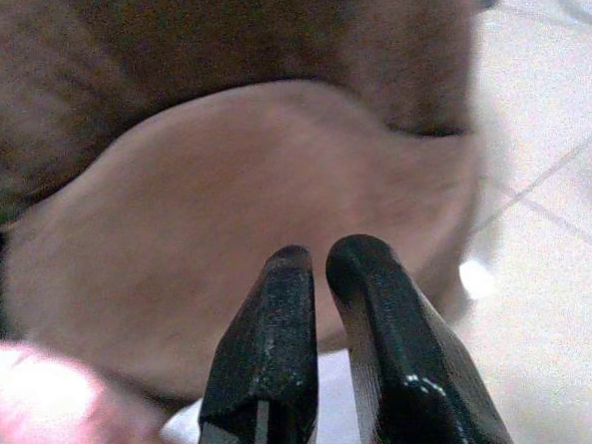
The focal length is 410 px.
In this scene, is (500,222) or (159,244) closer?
(159,244)

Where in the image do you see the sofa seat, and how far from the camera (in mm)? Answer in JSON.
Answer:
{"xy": [234, 209], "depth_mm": 539}

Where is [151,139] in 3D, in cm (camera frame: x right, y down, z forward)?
(-26.5, -15.1, 75.8)

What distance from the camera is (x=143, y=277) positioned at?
52.7cm

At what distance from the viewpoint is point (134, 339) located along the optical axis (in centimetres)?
50.7

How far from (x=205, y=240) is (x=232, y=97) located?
1.147 ft

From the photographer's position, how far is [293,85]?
0.74m

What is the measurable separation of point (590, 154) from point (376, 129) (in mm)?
590

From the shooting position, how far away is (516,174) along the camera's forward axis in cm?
90.4

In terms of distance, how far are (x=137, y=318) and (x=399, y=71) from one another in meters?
0.44

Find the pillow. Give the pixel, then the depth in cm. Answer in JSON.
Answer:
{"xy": [32, 400], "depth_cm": 53.8}

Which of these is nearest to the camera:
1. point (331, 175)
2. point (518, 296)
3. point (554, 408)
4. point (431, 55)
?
point (431, 55)

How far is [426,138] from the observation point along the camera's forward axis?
1.826 ft

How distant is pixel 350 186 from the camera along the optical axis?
521mm

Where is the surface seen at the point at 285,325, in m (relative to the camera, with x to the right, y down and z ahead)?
(-0.002, 0.016, 0.064)

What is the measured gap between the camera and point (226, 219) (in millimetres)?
533

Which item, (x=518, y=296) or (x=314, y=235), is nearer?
(x=314, y=235)

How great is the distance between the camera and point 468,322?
0.76 m

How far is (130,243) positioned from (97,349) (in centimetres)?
14.1
